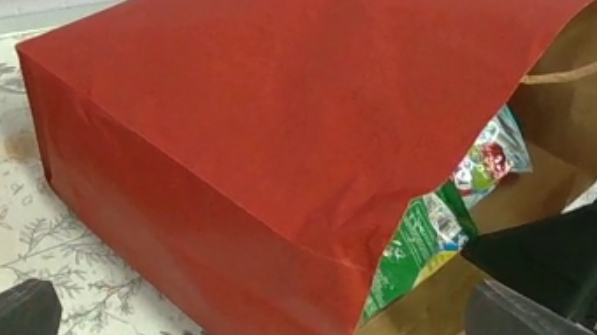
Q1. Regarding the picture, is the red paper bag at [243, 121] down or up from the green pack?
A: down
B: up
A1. B

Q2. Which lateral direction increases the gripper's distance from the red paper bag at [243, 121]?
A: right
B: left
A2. A

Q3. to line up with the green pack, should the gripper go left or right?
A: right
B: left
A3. A

